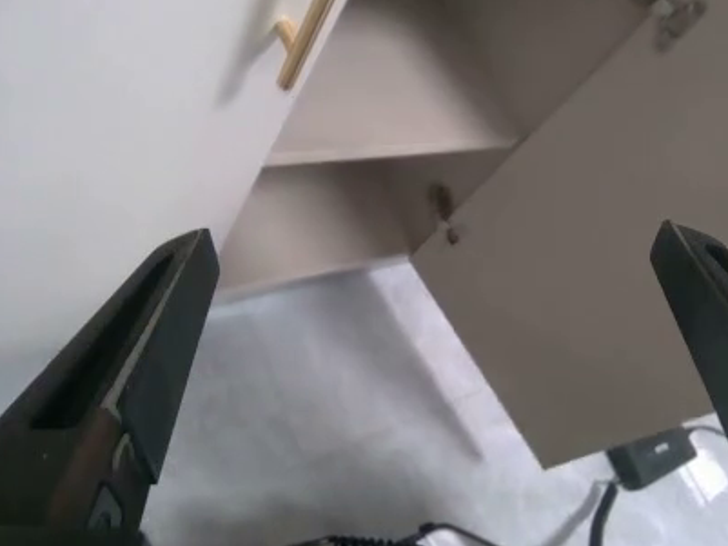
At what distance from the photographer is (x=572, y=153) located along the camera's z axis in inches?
22.07

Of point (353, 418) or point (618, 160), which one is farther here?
point (353, 418)

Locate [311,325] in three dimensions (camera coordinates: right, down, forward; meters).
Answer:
(-0.067, 0.068, 0.772)

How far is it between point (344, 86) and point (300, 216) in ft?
0.698

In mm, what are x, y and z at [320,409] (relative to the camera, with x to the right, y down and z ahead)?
(-53, 167, 731)

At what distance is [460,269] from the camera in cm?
71.7

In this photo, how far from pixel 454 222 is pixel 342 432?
11.43 inches

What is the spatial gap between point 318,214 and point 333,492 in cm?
32.8

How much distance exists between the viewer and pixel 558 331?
2.127 feet

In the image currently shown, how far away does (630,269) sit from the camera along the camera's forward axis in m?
0.560

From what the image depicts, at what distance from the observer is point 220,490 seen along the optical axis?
2.112ft

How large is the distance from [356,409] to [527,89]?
429 mm

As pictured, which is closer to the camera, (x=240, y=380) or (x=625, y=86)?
(x=625, y=86)

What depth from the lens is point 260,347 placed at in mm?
729

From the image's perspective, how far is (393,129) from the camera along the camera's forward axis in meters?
0.538

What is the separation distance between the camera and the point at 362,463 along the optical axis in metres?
0.725

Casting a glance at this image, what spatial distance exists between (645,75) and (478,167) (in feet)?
0.683

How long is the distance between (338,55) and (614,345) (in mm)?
399

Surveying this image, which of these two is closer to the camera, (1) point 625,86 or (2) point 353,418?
(1) point 625,86

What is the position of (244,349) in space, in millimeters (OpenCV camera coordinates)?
(-142, 91, 719)

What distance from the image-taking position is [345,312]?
804mm
